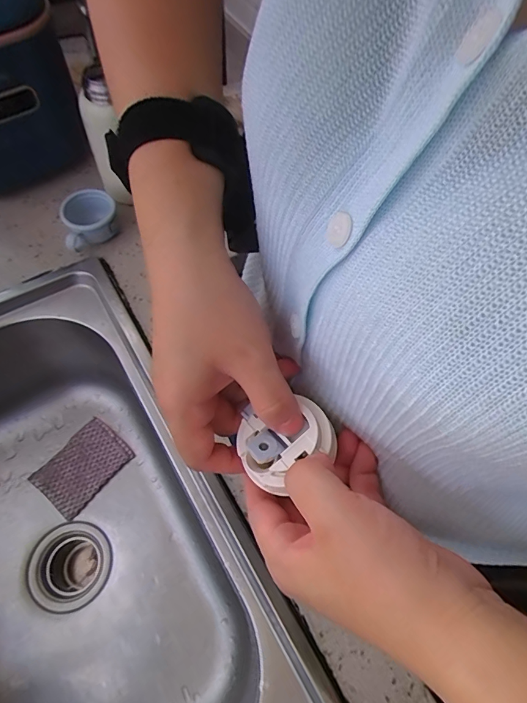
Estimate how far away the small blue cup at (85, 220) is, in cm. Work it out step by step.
Edges: (79, 190), (79, 252)
Real size ~ 8.3 cm
Size in the image = 252 - 190 = 62 px
Focal length ~ 410 px
Depth = focal length * real size / size in the image = 410 * 8.3 / 62 = 54.9 cm
